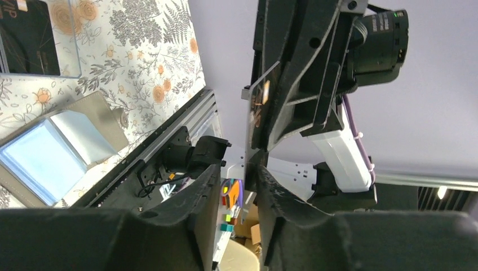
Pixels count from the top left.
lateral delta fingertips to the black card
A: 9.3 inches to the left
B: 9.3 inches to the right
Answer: A
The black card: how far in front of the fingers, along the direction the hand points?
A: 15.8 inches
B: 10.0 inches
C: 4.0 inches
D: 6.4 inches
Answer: D
